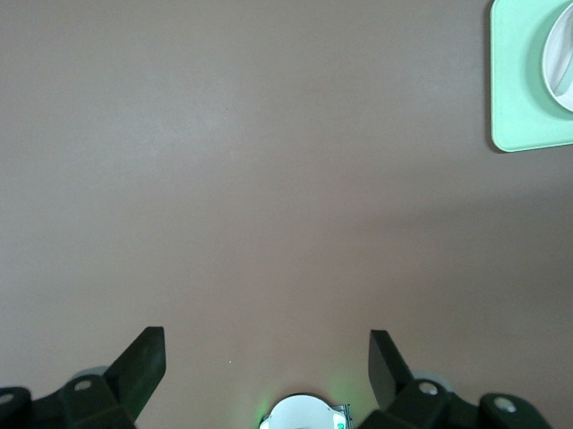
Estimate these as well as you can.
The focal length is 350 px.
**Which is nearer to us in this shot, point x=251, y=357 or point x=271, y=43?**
point x=271, y=43

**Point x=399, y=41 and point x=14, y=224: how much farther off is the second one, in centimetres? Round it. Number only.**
9

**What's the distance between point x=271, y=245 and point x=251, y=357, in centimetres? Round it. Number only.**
25

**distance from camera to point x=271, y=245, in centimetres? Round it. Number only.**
68

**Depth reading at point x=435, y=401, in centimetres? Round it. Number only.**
10

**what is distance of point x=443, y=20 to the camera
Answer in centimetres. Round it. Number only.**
58

